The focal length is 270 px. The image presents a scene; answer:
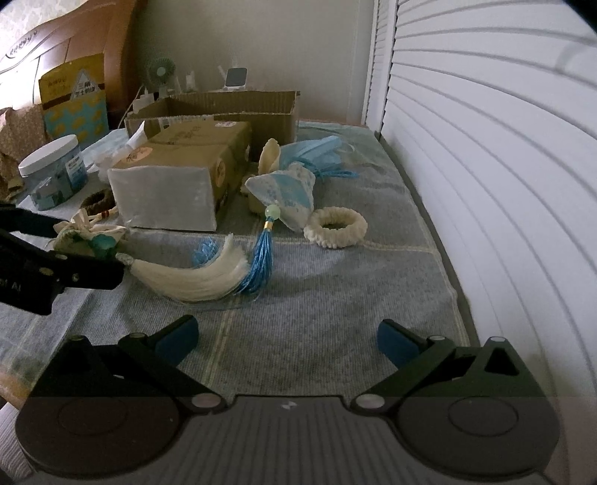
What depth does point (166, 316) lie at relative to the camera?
0.158 meters

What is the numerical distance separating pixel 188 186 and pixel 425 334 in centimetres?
19.1

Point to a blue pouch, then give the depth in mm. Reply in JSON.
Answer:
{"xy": [287, 194], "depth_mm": 185}

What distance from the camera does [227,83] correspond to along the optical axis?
0.711m

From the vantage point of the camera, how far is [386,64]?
41.3 centimetres

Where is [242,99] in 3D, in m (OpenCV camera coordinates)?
(-0.074, -0.247, 0.387)

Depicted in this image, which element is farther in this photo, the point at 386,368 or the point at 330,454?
the point at 386,368

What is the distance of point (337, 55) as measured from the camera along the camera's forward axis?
788 mm

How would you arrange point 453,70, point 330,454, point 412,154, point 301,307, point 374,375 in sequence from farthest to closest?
point 412,154
point 453,70
point 301,307
point 374,375
point 330,454

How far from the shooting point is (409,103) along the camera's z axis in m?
0.325

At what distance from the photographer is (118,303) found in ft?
0.529

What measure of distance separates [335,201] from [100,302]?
214 millimetres

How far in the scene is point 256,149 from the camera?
31.1cm

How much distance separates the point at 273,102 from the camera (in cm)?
38.6

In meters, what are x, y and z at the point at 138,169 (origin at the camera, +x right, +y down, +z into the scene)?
(-0.116, -0.067, 0.185)

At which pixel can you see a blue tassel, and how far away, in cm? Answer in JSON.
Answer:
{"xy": [261, 261], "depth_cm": 16.3}

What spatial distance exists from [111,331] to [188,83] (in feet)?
2.833

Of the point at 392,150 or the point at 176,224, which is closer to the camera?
the point at 176,224

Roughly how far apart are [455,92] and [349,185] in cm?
14.9

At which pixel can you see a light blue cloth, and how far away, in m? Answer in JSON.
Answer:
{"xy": [317, 149], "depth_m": 0.273}

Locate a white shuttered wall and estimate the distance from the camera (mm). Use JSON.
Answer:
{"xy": [485, 149], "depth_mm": 160}

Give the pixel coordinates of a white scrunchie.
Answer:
(336,228)
